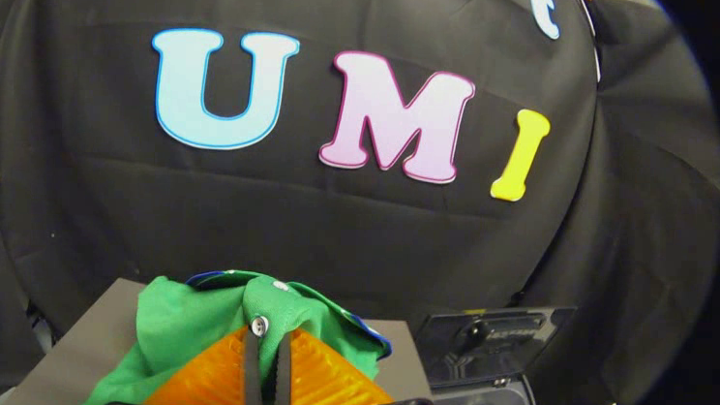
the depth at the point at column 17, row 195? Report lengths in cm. Estimated at 49cm.
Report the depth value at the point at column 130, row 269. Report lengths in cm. Estimated at 67cm.
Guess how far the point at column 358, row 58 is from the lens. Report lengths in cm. About 64cm.
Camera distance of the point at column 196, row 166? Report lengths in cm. The depth is 63cm.
